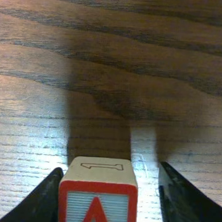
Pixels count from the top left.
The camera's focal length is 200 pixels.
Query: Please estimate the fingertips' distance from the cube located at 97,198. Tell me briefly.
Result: My estimate: 1.8 cm.
